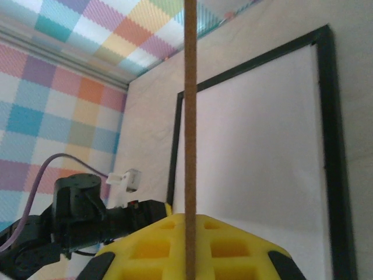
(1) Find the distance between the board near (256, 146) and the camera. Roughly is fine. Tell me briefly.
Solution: The z-distance from the camera to the board near (256, 146) is 40 centimeters.
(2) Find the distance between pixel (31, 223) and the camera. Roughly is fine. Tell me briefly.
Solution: The z-distance from the camera to pixel (31, 223) is 35 centimeters.
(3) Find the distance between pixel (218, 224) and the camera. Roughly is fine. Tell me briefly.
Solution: The z-distance from the camera to pixel (218, 224) is 8 centimeters.
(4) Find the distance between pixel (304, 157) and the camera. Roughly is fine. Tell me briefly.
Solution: The z-distance from the camera to pixel (304, 157) is 33 centimeters.
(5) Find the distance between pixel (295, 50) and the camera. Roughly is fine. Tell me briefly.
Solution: The z-distance from the camera to pixel (295, 50) is 38 centimeters.
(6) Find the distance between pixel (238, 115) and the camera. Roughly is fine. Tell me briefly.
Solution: The z-distance from the camera to pixel (238, 115) is 45 centimeters.
